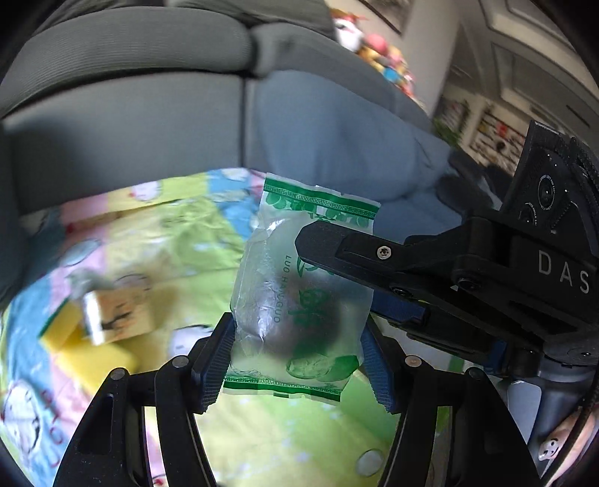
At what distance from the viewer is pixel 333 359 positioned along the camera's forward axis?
0.330 ft

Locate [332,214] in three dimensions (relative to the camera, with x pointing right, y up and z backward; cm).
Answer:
(1.9, 2.3, -12.3)

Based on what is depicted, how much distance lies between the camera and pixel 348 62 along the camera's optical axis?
55.4 centimetres

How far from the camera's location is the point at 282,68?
1.472 ft

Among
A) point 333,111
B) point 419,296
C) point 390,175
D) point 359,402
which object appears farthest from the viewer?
point 390,175

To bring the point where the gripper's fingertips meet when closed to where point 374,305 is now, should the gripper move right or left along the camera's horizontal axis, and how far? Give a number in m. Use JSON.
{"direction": "right", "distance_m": 0.042}

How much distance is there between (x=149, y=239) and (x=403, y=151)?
2.592 feet

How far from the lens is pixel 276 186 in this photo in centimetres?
12.2

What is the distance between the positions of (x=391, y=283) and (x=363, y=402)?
0.197 meters

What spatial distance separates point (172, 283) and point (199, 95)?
431 mm

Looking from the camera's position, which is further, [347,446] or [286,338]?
[347,446]

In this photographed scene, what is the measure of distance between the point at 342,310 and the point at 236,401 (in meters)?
0.164

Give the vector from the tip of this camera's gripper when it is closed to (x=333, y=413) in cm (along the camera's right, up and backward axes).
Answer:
(3.8, -12.7, -6.6)

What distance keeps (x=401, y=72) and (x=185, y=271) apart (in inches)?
54.95

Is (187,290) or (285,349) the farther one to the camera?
(187,290)

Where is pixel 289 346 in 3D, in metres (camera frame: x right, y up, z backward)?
(-0.003, -0.041, -0.100)

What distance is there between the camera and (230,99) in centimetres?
46.0

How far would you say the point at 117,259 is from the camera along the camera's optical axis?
0.288m

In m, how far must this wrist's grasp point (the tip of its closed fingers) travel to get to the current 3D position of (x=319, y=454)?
0.157

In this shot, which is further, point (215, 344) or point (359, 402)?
point (359, 402)

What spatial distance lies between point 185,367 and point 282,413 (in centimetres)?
16.7

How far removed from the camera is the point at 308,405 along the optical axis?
0.658ft

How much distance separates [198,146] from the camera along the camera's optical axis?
464mm

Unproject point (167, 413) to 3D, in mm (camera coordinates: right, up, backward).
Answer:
(-37, -45, -46)

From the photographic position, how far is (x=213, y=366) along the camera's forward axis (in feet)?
0.249

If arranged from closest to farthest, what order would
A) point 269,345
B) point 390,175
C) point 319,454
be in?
point 269,345
point 319,454
point 390,175

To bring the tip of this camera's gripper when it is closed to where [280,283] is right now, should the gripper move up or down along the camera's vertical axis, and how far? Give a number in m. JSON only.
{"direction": "up", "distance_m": 0.022}
